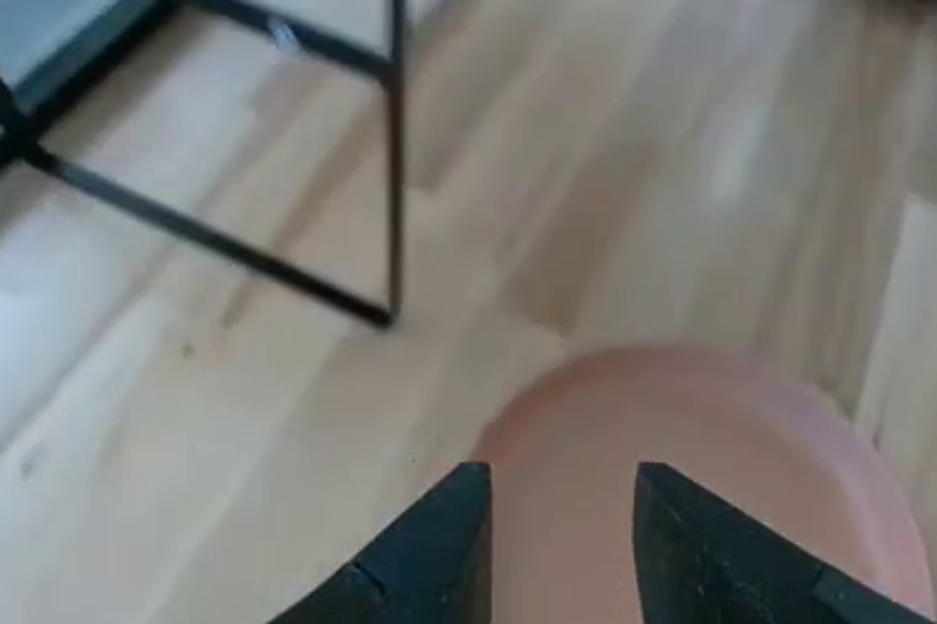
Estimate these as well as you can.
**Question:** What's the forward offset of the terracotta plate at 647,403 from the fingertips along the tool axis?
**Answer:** About 23.2 cm

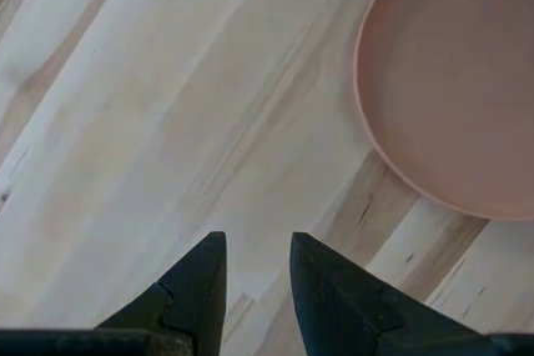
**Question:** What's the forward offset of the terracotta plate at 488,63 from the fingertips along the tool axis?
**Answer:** About 17.8 cm

